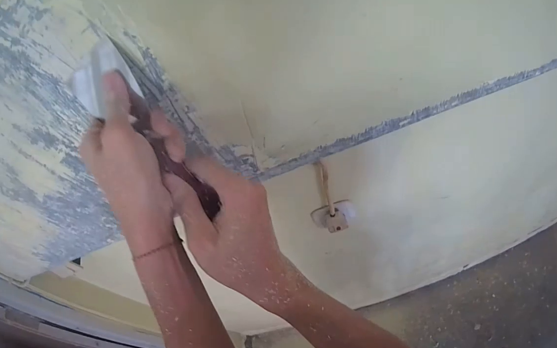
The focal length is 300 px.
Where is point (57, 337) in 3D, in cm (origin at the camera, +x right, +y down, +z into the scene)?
(-72.6, 53.9, 69.7)

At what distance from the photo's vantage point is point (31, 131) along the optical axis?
0.776 ft

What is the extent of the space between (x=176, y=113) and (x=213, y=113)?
36mm

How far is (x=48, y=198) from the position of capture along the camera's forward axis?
319 millimetres

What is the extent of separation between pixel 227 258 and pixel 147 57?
174 mm

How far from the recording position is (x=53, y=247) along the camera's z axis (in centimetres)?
41.5

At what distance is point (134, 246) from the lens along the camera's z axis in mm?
202

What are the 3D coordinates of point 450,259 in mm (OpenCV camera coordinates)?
(720, 337, 1078)

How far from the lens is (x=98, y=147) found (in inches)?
7.58

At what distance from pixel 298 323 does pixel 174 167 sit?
17.3 cm

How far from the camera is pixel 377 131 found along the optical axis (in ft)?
1.075

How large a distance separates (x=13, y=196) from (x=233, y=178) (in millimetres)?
342

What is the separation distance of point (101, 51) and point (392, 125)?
11.84 inches

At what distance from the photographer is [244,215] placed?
22.0cm

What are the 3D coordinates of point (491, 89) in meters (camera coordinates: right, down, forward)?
(0.262, -0.106, 0.294)

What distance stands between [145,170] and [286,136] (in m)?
0.161

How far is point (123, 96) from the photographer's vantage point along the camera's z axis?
20.4 centimetres

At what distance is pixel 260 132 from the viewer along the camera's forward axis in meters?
0.306
